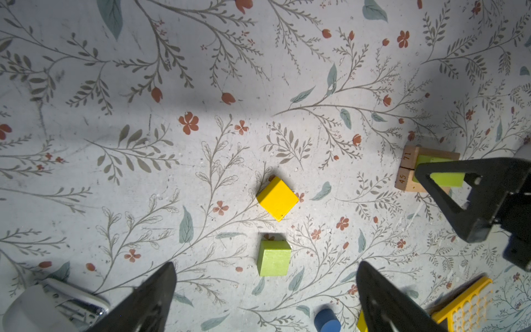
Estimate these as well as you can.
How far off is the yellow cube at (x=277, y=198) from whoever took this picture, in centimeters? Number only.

18.1

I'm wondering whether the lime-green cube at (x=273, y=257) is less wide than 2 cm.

No.

